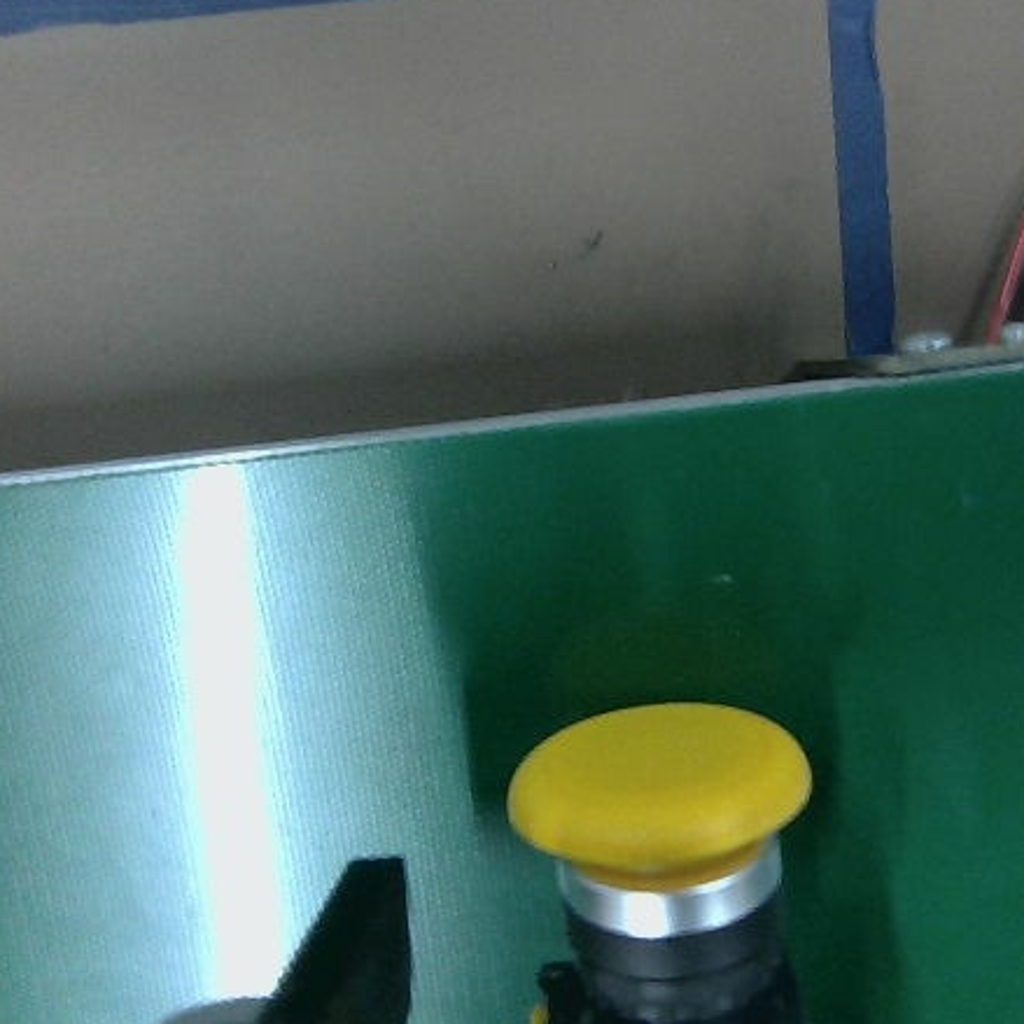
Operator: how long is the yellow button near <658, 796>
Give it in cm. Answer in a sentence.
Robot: Judging from the image, the yellow button near <658, 796> is about 4.0cm long.
